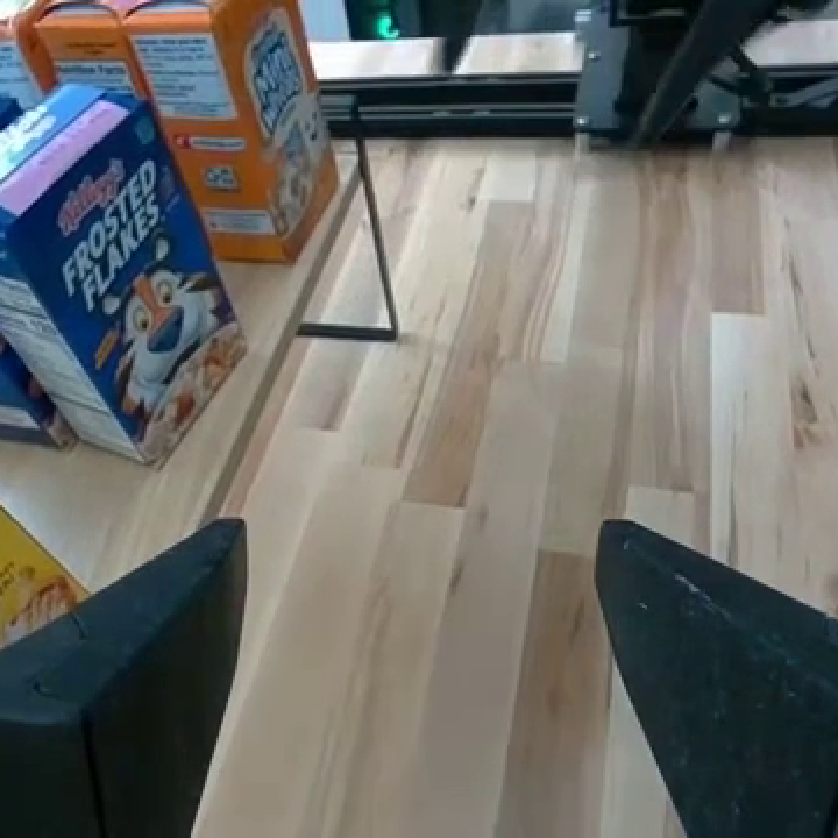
distance camera to the blue cereal box at column 61, row 219 (millimetres):
229
the blue cereal box at column 61, row 219_width (millimetres):
81
the blue cereal box at column 61, row 219 len (millimetres):
123
